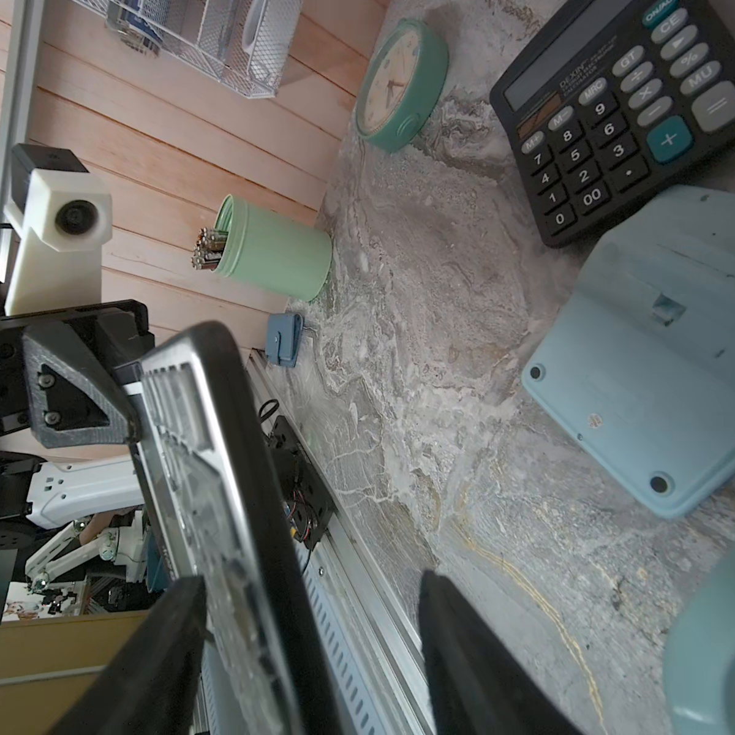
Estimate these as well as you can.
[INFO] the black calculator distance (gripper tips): 32.9 cm
